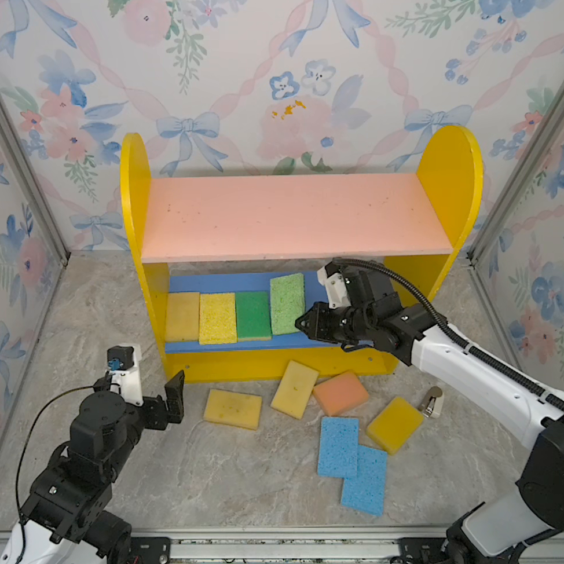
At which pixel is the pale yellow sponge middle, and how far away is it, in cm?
(182, 307), 90.9 cm
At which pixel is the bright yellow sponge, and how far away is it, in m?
(218, 321), 0.892 m
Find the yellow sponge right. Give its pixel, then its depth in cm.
(394, 428), 90.6 cm
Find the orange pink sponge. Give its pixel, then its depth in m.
(339, 394), 0.945 m
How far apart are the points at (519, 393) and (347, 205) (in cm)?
39.2
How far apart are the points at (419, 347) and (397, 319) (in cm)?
5.1
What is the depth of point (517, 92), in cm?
91.6
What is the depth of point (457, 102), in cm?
93.3
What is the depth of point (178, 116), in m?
0.963
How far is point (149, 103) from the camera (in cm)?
93.7
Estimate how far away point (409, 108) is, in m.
0.947
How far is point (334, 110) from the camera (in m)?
0.954
